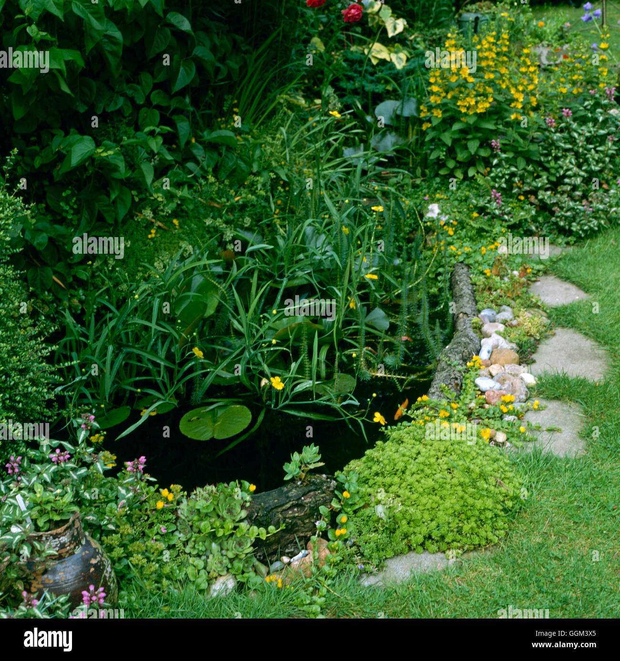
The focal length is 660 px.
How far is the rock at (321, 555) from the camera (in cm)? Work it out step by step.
Edge pixels: (319, 538), (320, 566)
Real span ≈ 11.7 cm
Apparent span = √((320 − 319)² + (566 − 538)²) = 28 px
Depth = focal length × real span / apparent span = 660 × 11.7 / 28 = 275.8 cm
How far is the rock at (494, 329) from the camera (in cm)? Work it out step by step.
Edge pixels: (481, 333), (504, 325)
Real span ≈ 14.2 cm
Apparent span = √((504 − 481)² + (333 − 325)²) = 24 px
Depth = focal length × real span / apparent span = 660 × 14.2 / 24 = 390.5 cm
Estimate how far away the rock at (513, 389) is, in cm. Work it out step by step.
Edge pixels: (500, 373), (526, 399)
Real span ≈ 19.2 cm
Apparent span = √((526 − 500)² + (399 − 373)²) = 37 px
Depth = focal length × real span / apparent span = 660 × 19.2 / 37 = 342.5 cm
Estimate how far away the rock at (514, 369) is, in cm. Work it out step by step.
Edge pixels: (504, 366), (526, 371)
Real span ≈ 12.3 cm
Apparent span = √((526 − 504)² + (371 − 366)²) = 23 px
Depth = focal length × real span / apparent span = 660 × 12.3 / 23 = 353.0 cm
